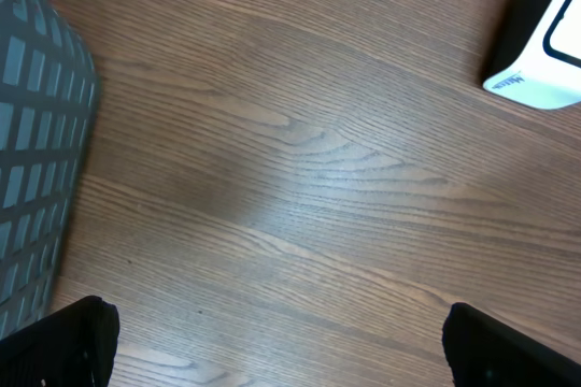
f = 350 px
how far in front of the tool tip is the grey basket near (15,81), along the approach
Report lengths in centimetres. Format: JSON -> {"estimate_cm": 12.4}
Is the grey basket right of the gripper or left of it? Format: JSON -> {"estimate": "left"}
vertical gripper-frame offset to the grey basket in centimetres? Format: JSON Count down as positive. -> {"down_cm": -4.5}
